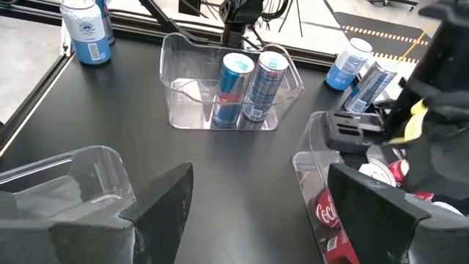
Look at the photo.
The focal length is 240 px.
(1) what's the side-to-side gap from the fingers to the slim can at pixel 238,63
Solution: Left by 10 millimetres.
